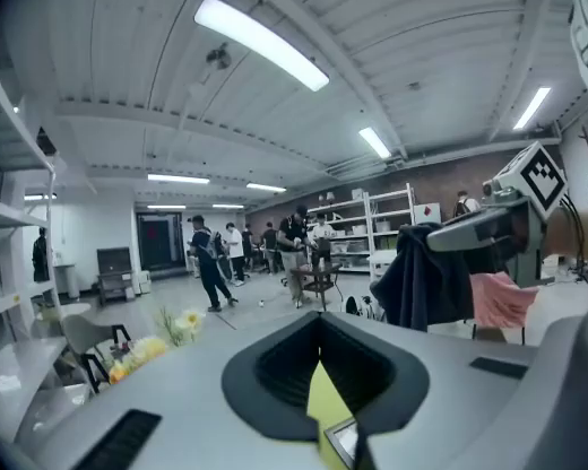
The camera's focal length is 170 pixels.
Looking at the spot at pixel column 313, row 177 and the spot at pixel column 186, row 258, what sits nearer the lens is the spot at pixel column 313, row 177.
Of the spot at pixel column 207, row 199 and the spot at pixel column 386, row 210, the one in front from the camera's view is the spot at pixel column 386, row 210.
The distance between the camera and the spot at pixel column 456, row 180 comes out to 2.7 m.
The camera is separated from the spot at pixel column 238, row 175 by 4.4 m.
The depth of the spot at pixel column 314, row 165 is 3.9 m.
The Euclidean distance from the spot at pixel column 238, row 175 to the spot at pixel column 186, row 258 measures 3.9 m.
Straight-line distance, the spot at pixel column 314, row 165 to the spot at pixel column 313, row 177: 0.9 m.
